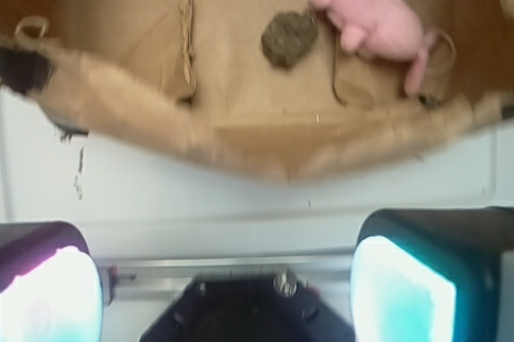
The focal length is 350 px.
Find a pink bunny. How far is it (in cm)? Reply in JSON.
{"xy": [363, 4], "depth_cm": 21.1}
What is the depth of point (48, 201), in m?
0.245
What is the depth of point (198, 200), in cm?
24.0
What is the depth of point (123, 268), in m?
0.239
